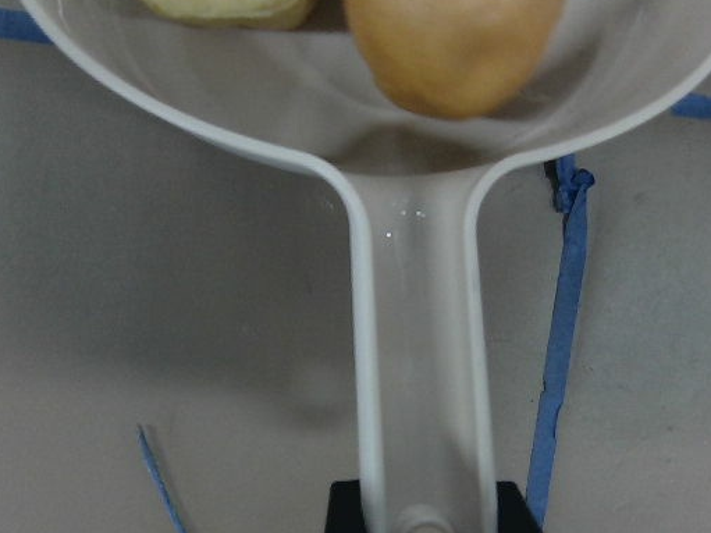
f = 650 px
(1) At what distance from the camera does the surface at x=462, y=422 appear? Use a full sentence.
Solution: The surface at x=462, y=422 is at a depth of 144 millimeters.
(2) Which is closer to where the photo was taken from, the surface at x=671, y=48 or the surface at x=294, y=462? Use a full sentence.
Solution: Between the surface at x=671, y=48 and the surface at x=294, y=462, the lens is nearest to the surface at x=671, y=48.
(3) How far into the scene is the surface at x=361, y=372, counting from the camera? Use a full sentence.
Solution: From where the picture was taken, the surface at x=361, y=372 is about 146 millimeters away.
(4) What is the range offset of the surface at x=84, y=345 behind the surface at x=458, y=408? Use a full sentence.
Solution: The additional distance from the camera to the surface at x=84, y=345, beyond the surface at x=458, y=408, is 101 millimeters.
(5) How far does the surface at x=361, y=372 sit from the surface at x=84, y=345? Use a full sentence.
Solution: The distance from the surface at x=84, y=345 to the surface at x=361, y=372 is 144 millimeters.
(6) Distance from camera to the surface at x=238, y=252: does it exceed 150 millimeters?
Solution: yes
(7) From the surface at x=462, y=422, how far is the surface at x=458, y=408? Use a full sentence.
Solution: distance from the surface at x=462, y=422 to the surface at x=458, y=408 is roughly 3 millimeters
